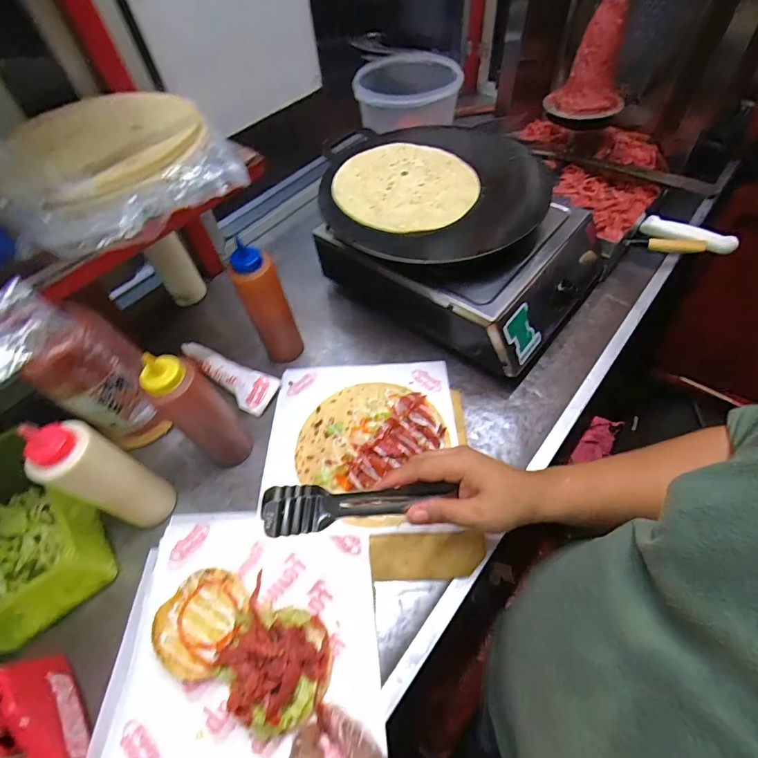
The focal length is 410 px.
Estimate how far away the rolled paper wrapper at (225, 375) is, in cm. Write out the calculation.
Edge pixels: (181, 348), (278, 391)
True size ≈ 16.2 cm
Size in the image = √((278 − 181)² + (391 − 348)²) = 106 px
Depth = focal length × true size / size in the image = 410 × 16.2 / 106 = 62.7 cm
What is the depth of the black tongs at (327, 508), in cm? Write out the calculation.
Edge pixels: (260, 512), (456, 494)
True size ≈ 17.5 cm
Size in the image = √((456 − 260)² + (512 − 494)²) = 197 px
Depth = focal length × true size / size in the image = 410 × 17.5 / 197 = 36.4 cm
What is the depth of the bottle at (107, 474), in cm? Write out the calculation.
Edge pixels: (19, 433), (176, 501)
True size ≈ 18.7 cm
Size in the image = √((176 − 19)² + (501 − 433)²) = 171 px
Depth = focal length × true size / size in the image = 410 × 18.7 / 171 = 44.8 cm
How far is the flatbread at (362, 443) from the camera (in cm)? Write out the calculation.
Edge pixels: (296, 476), (425, 396)
True size ≈ 20.2 cm
Size in the image = √((425 − 296)² + (476 − 396)²) = 152 px
Depth = focal length × true size / size in the image = 410 × 20.2 / 152 = 54.5 cm
